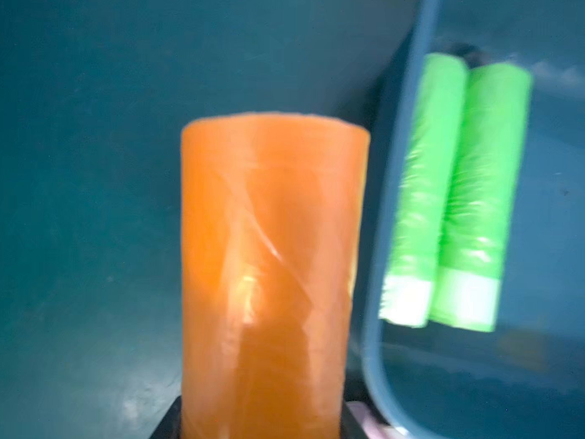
How far is the spot at pixel [486, 274] from where the picture was taken, in cm? Leave out the unit.
Answer:
18
How far is the spot at pixel [498, 430] from where the picture was taken, in cm? Leave out the unit.
Answer:
17
How far is the spot at pixel [268, 275] from where the picture was taken, in cm? Leave out the unit.
Answer:
6
